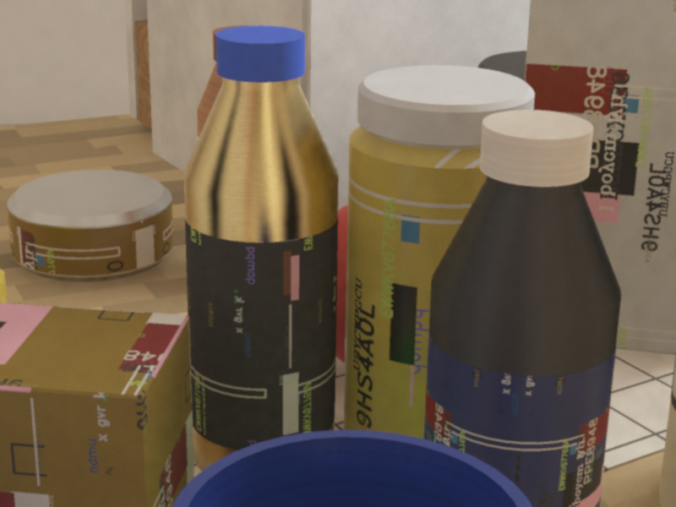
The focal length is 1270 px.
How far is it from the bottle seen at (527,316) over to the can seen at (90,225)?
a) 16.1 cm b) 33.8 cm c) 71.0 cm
b
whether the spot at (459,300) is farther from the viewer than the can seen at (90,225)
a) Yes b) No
b
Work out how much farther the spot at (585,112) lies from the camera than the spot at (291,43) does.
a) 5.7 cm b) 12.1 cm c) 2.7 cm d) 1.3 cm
b
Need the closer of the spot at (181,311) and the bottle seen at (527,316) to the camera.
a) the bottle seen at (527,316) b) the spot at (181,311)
a
